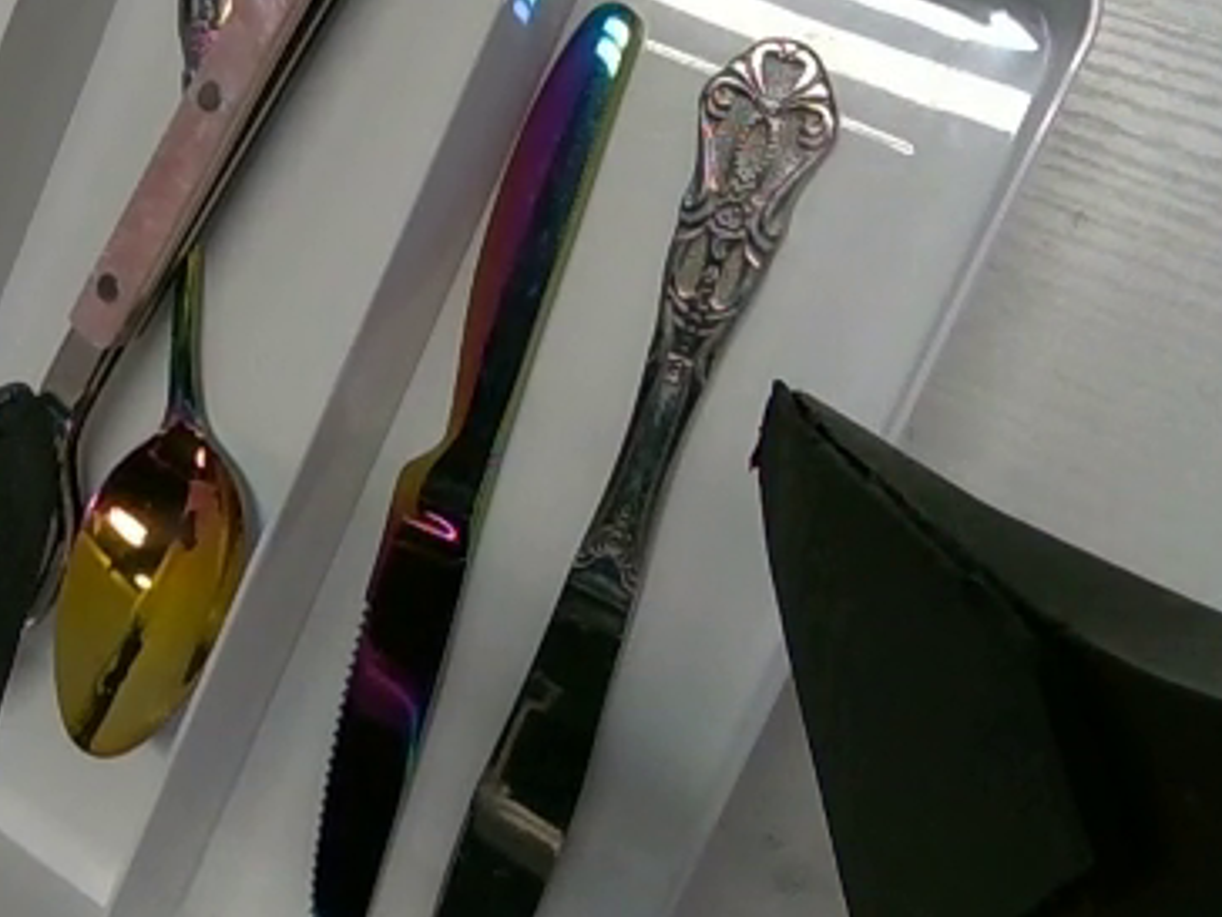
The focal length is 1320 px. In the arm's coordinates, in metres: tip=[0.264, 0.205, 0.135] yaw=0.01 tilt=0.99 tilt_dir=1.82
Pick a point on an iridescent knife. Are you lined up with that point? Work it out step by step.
Iridescent knife: pixel (441, 488)
Spot straight below the gripper: (631, 392)
Gap right in the image ≈ -0.040 m
Gap up in the image ≈ -0.020 m
Image right, in the arm's axes = (cos(yaw), sin(yaw)) = (cos(0.01), sin(0.01)) = (1.000, 0.010)
Image up, in the arm's axes = (-sin(yaw), cos(yaw)) = (-0.010, 1.000)
Move = gap right · image right + gap up · image up = -0.040 · (1.000, 0.010) + (-0.020) · (-0.010, 1.000) = (-0.040, -0.020) m
Target = tip + move = (0.264, 0.205) + (-0.040, -0.020) = (0.224, 0.185) m
Length of the move = √((-0.040)² + (-0.020)²) = 0.045 m
Lined up (within 0.02 m)? 0.045 ≥ 0.02, so no
